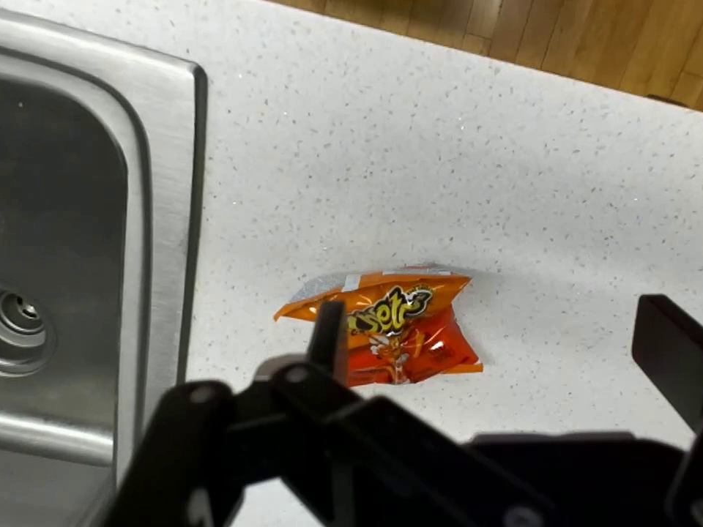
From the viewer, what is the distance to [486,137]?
0.326 meters

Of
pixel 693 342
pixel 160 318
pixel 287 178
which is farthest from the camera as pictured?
pixel 160 318

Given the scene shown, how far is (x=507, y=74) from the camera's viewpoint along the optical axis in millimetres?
310

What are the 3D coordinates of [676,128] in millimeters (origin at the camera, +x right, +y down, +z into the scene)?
(200, -83, 314)

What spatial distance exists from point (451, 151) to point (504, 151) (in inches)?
1.30

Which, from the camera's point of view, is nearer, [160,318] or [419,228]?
[419,228]

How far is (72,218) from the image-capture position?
20.11 inches

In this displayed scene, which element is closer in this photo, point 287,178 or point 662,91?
point 287,178

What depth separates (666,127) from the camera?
0.315 meters

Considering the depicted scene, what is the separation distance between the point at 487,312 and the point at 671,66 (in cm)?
100.2

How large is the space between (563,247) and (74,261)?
44.5cm

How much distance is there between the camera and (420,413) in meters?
0.416

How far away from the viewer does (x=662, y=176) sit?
0.327 meters

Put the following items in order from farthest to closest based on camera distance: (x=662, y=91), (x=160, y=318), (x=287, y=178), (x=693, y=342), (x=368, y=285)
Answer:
(x=662, y=91) → (x=160, y=318) → (x=287, y=178) → (x=368, y=285) → (x=693, y=342)

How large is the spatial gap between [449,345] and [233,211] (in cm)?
17.0

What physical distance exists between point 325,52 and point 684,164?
0.766 feet

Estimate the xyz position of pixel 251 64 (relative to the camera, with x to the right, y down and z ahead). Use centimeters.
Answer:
(-5.9, -11.8, 32.0)

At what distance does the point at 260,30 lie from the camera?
0.312 m

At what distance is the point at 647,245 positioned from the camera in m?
0.346

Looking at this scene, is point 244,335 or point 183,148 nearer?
point 183,148

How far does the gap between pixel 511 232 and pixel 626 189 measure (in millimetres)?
77

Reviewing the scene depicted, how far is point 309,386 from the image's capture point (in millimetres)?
109

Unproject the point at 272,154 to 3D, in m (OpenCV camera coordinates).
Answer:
(-0.050, -0.069, 0.341)
